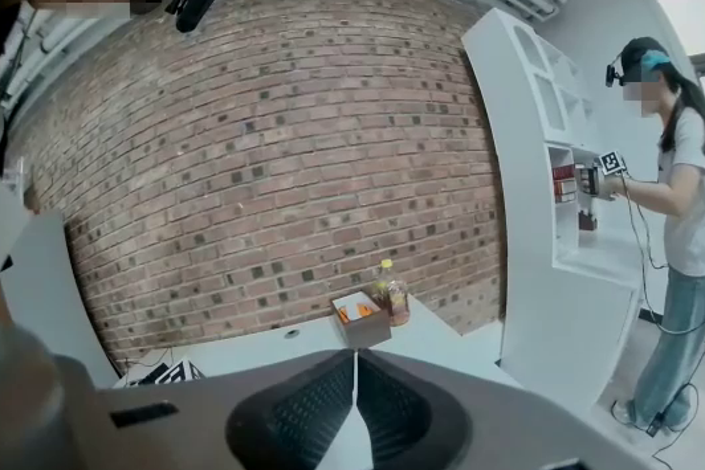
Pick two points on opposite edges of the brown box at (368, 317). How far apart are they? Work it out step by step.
Physical size ≈ 12.9 cm
Edges: (341, 327), (387, 311)
Size in pixels = √((387 − 341)² + (327 − 311)²) = 49 px
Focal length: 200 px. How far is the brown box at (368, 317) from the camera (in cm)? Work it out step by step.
Depth = focal length × physical size / size in pixels = 200 × 12.9 / 49 = 52.7 cm
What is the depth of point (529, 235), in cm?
73.4
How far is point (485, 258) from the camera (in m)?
0.93
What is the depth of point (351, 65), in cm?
63.8
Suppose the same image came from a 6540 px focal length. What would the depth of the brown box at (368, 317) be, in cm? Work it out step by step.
Depth = focal length × physical size / size in pixels = 6540 × 12.9 / 49 = 1721.8 cm
